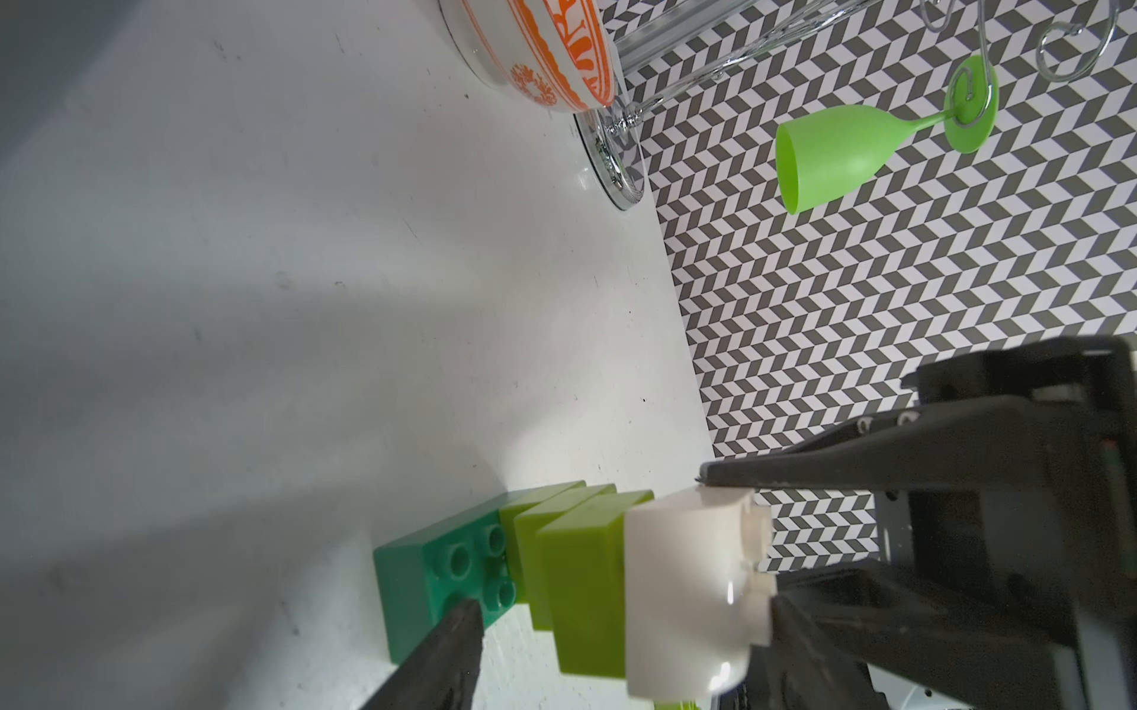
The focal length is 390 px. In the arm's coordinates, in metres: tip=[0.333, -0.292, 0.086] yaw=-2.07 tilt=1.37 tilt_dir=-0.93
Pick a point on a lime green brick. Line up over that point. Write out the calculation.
Lime green brick: at (582, 538)
Where the gripper would land: (605, 607)
Offset right in the picture ≈ -0.011 m
Offset up in the picture ≈ 0.012 m
Picture right, in the arm's axes = (cos(yaw), sin(yaw)) = (cos(-2.07), sin(-2.07)) = (-0.479, -0.878)
Picture up, in the arm's axes = (-sin(yaw), cos(yaw)) = (0.878, -0.479)
Move = offset right * picture right + offset up * picture up = -0.011 * (-0.479, -0.878) + 0.012 * (0.878, -0.479) = (0.016, 0.004) m
Target = tip + move = (0.333, -0.292) + (0.016, 0.004) = (0.349, -0.288) m
Distance to move = sqrt(0.016^2 + 0.004^2) = 0.016 m
Lined up before moving (within 0.02 m)? 0.016 < 0.02, so yes
